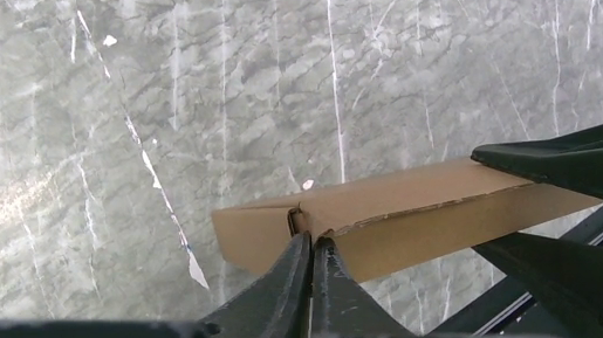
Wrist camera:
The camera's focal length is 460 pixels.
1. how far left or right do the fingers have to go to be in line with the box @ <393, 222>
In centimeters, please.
2.8 cm right
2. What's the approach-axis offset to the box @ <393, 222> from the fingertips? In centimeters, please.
1.6 cm
